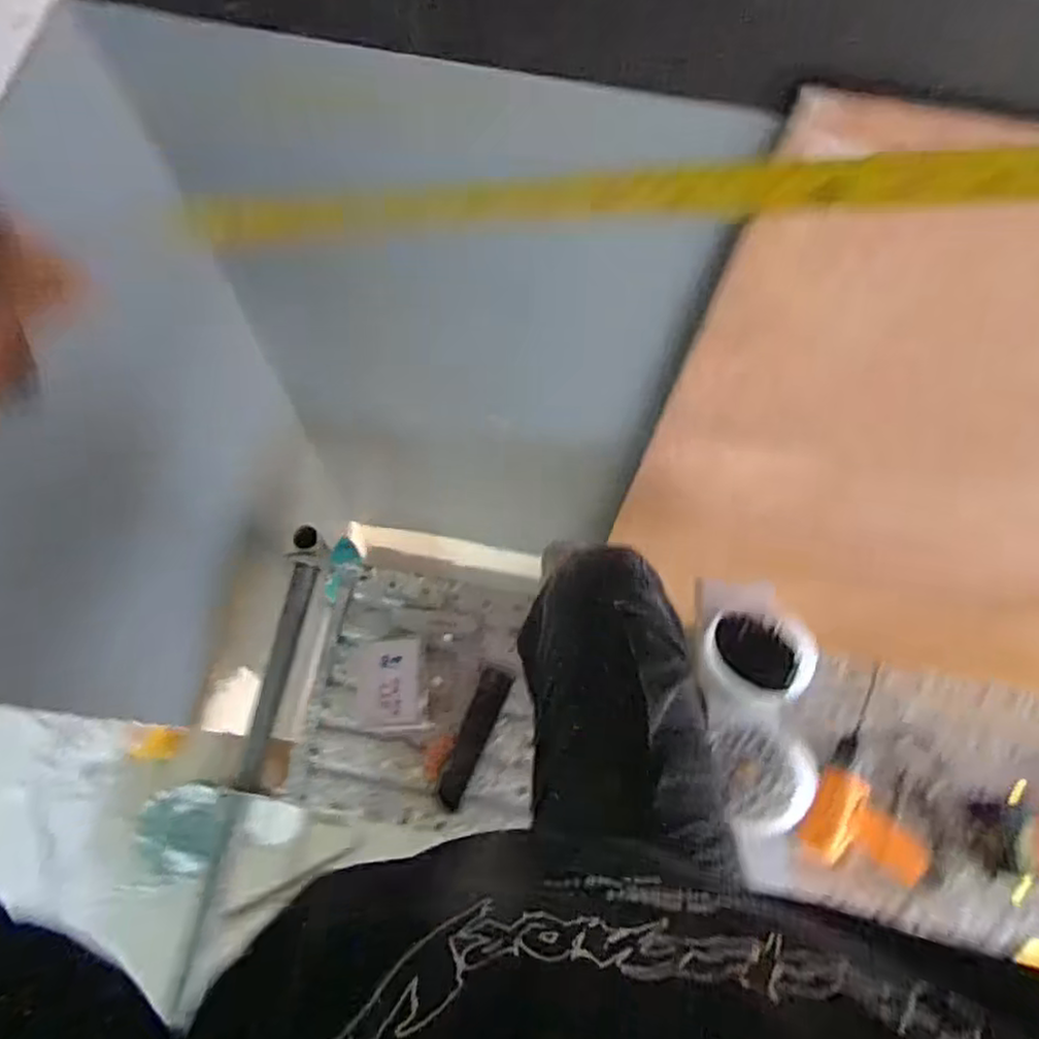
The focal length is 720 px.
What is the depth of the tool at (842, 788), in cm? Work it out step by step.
Edges: (870, 678), (928, 874)
Real span across the line of sight ≈ 31.2 cm
Apparent span = √((928 - 870)² + (874 - 678)²) = 204 px
Depth = focal length × real span / apparent span = 720 × 31.2 / 204 = 110.1 cm
